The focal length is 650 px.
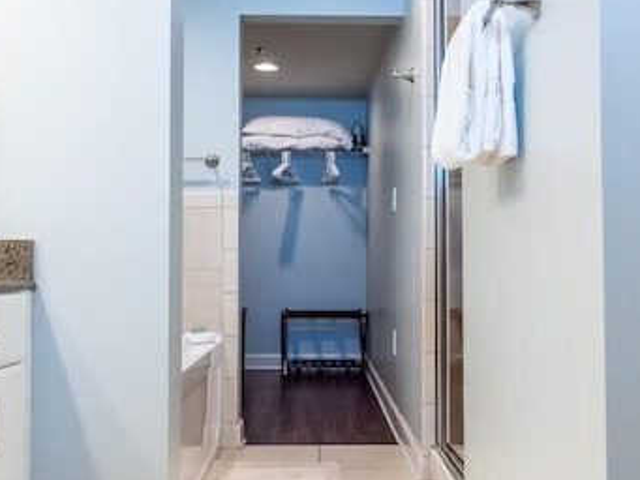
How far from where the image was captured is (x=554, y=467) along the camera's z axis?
120 centimetres

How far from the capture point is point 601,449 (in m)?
1.01

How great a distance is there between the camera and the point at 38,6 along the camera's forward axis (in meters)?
1.65

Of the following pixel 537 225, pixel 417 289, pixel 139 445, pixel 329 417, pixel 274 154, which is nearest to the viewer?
pixel 537 225

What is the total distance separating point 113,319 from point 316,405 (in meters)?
2.73

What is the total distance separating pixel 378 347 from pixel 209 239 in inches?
78.2

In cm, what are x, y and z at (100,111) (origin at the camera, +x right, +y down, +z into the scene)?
(-55, -32, 164)

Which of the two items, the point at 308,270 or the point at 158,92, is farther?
the point at 308,270

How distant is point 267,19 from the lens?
3.45 meters

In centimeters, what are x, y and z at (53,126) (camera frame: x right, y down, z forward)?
(-67, -29, 164)

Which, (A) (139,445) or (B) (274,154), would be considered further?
(B) (274,154)

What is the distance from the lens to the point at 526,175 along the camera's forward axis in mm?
1356

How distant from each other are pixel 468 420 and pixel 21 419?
1.18 metres

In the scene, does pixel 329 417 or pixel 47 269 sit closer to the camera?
pixel 47 269

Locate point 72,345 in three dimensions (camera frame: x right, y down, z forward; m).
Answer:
(-0.61, 0.26, 1.62)

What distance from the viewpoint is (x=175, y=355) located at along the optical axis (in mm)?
1725

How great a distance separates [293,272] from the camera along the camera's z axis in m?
5.87

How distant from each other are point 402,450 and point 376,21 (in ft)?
7.29

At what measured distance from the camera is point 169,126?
164 centimetres

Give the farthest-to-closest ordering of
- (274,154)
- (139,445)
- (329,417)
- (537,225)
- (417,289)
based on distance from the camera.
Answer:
(274,154)
(329,417)
(417,289)
(139,445)
(537,225)

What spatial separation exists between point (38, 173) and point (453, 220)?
5.09 feet

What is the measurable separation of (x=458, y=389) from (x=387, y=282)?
170cm

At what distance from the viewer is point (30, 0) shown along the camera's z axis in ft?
5.40
